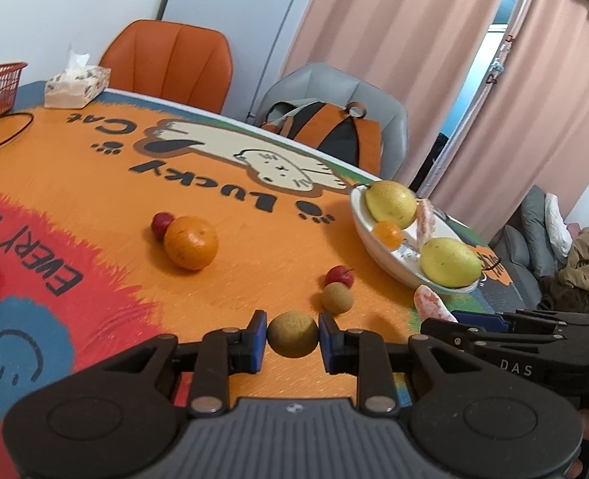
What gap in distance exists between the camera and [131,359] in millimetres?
78

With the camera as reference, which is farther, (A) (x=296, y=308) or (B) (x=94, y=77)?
(B) (x=94, y=77)

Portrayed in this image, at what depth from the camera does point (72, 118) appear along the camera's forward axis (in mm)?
346

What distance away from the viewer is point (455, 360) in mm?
79

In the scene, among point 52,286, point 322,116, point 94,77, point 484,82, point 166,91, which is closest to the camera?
point 52,286

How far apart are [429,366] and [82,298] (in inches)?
8.32

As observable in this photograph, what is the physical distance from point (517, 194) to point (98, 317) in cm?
229.9

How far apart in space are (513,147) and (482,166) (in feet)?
0.90

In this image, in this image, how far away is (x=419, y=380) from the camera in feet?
0.25

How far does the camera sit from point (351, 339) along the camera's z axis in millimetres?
108

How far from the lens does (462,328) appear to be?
7.02 inches

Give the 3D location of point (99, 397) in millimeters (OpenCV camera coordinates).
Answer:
(-47, 38, 52)

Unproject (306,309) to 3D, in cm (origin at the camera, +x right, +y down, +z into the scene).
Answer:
(1.0, 5.9, 24.6)

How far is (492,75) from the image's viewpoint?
1.20 m

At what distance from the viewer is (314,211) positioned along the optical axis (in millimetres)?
377

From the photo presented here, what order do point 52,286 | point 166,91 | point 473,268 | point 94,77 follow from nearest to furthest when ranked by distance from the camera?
point 52,286
point 473,268
point 94,77
point 166,91

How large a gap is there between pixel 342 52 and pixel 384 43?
23.1 centimetres

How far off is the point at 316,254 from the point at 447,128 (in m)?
1.69

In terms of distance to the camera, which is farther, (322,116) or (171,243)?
(322,116)

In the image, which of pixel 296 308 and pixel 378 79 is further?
pixel 378 79

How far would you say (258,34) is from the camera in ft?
2.94

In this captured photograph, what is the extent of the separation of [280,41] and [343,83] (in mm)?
309

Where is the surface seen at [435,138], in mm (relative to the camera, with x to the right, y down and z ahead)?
(820, -592, 1522)
